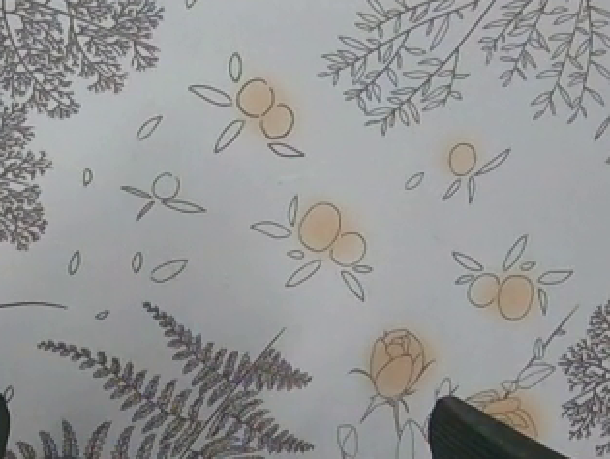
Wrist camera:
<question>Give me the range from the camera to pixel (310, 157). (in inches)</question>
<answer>7.9 in</answer>
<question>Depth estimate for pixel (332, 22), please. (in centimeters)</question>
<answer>19.9 cm</answer>
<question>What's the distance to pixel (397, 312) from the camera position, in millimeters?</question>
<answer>210 mm</answer>
